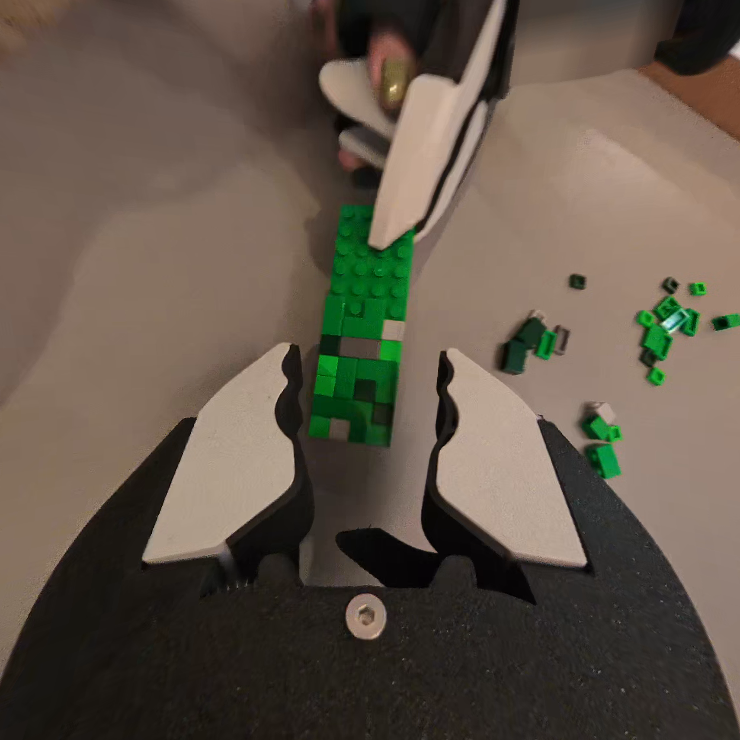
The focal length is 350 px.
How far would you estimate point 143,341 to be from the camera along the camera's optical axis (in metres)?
0.16

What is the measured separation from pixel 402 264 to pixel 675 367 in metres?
0.19

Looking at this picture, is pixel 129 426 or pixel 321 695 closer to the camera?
pixel 321 695

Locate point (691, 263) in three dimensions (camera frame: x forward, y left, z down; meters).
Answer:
(0.224, -0.205, -0.067)

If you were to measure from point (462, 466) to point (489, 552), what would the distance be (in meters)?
0.02

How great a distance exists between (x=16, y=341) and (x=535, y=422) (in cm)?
20.7

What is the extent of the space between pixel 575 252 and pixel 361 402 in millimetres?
170

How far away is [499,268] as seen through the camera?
20.0cm

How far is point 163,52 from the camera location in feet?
0.62

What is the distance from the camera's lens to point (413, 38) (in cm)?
11.8

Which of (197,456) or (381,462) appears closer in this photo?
(197,456)

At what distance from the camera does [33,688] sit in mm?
45

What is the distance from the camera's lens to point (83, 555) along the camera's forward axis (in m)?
0.06

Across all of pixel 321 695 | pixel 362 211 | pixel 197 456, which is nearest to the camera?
pixel 321 695

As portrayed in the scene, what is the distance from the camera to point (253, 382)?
0.10 metres

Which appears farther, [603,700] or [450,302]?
[450,302]

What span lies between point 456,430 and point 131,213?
0.18 m

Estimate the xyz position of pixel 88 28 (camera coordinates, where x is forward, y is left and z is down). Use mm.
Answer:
(184, 146, -177)

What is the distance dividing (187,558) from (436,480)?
0.05 metres

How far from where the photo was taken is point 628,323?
8.17 inches

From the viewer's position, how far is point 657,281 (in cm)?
21.7

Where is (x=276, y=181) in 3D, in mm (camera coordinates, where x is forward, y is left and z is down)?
(186, 50, -99)

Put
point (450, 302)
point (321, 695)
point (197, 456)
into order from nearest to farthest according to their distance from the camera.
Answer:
point (321, 695) → point (197, 456) → point (450, 302)
